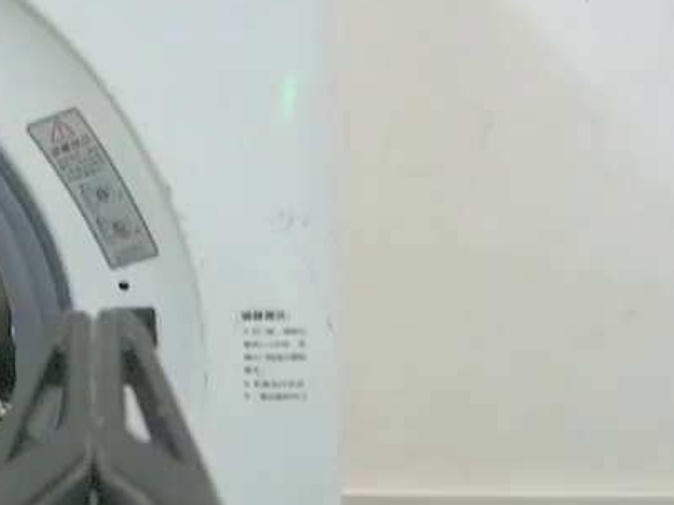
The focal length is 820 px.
Seen from the camera, the point at (404, 485) lies at a depth of 39.7 inches.
Measured from the camera, the closer of the point at (431, 237) and the point at (129, 54) is the point at (129, 54).
The point at (150, 175) lies at roughly 14.9 inches from the camera.
Of the point at (7, 119) and the point at (377, 474), the shallower in depth is the point at (7, 119).
Looking through the camera, the point at (469, 179) is about 36.0 inches away.
